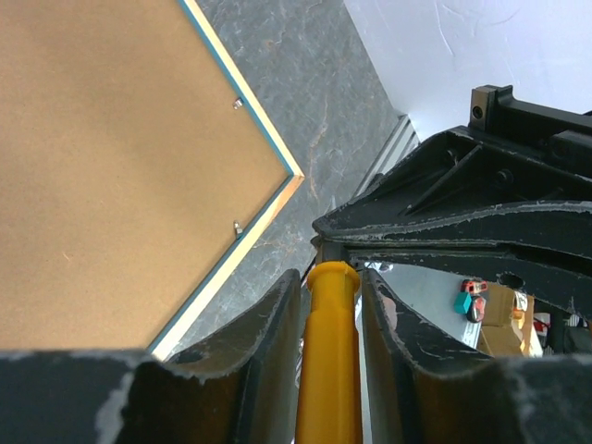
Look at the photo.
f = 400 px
Which would the camera see as farther away: the point at (370, 171) or the point at (254, 406)? Answer: the point at (370, 171)
Range to the point at (289, 302)? Answer: 10.8 centimeters
Am I right that the point at (513, 173) is closer to the camera than the point at (126, 124), or not? Answer: yes
What's the depth of the point at (447, 277) in this frame? Answer: 91.4 centimeters
